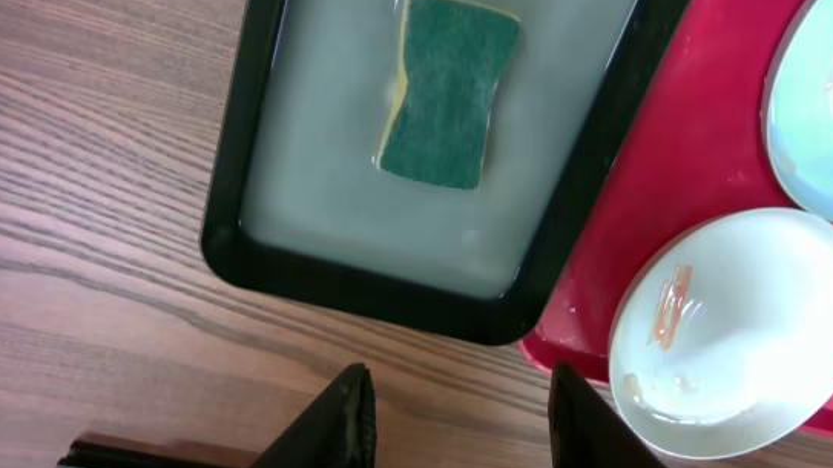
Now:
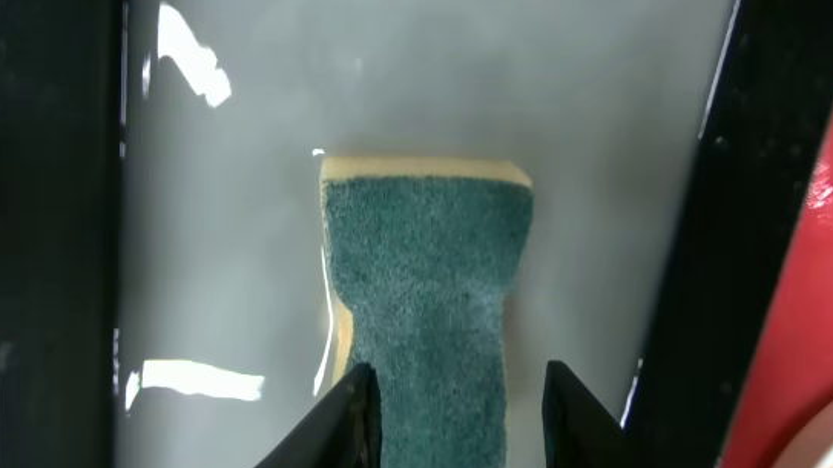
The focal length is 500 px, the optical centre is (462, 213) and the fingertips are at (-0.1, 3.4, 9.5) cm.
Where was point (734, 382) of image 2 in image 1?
[610, 158]
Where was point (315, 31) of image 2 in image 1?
out of view
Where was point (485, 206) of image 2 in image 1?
[492, 26]
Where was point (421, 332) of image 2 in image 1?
[446, 91]
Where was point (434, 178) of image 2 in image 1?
[469, 4]
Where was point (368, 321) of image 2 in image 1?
[417, 83]
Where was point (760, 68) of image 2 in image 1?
out of view
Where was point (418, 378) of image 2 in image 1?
[439, 117]
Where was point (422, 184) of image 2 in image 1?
[462, 6]
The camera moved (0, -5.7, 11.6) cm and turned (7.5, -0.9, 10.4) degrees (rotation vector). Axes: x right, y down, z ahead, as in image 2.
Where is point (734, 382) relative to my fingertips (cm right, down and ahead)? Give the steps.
Same point in image 1: (610, 158)
Lens distortion: small
Corrected for the turn = (610, 158) rotated by (-7.5, 0.9, -10.4) degrees = (611, 197)
Disparity in y = 197 − 382 = -185 px
Pixels from centre = 197 − 213 = -16 px
Depth = (focal length × move down − pixels from centre × move ahead) / disparity = (500 × (-5.7) − (-16) × 11.6) / (-185) = (-2850 − (-185.6)) / (-185) = -2664.4 / (-185) = 14.4 cm
Right of the camera = (x − centre x) × depth / focal length = (734 − 462) × 14.4 / 500 = 7.8 cm
Down from the camera = (y − centre y) × depth / focal length = (382 − 213) × 14.4 / 500 = 4.9 cm
From the fingertips = (right, down, depth) − fingertips = (7.8, 4.9, 14.4) − (-0.1, 3.4, 9.5) = (7.9, 1.5, 4.9) cm
Between the fingers? no
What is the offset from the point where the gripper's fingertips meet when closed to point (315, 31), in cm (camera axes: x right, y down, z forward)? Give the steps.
Same point in image 1: out of view, so can't triangulate
Estimated depth ≈ 13.6 cm
Right of the camera = (x − centre x) × depth / focal length = (315 − 462) × 13.6 / 500 = -4.0 cm
Down from the camera = (y − centre y) × depth / focal length = (31 − 213) × 13.6 / 500 = -5.0 cm
From the fingertips = (right, down, depth) − fingertips = (-4.0, -5.0, 13.6) − (-0.1, 3.4, 9.5) = (-3.9, -8.4, 4.1) cm
Between the fingers? no
